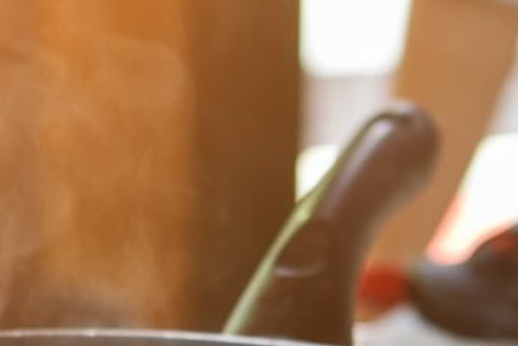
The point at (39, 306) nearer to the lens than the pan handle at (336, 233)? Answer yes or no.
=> no
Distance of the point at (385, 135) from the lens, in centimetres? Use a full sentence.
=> The distance between the lens and the point at (385, 135) is 71.6 cm.
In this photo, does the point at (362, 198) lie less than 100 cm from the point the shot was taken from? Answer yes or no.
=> yes
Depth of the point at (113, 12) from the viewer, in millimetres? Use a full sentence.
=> The estimated depth of the point at (113, 12) from the camera is 864 mm.
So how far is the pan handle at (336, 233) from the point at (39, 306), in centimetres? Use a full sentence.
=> The point at (39, 306) lies at a distance from the pan handle at (336, 233) of about 19.7 cm.
